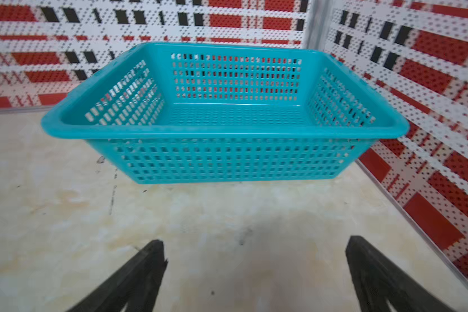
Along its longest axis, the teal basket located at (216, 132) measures 35.3 centimeters.
